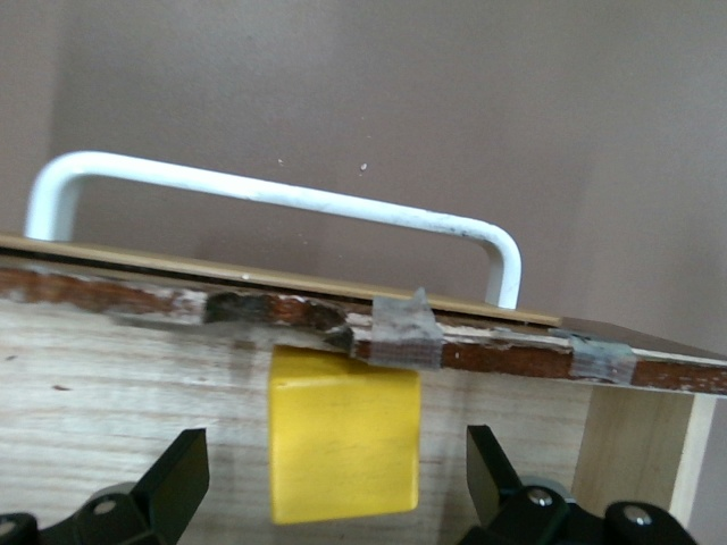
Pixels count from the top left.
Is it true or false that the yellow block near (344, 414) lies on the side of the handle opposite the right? False.
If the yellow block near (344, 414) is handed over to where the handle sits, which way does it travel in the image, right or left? Left.
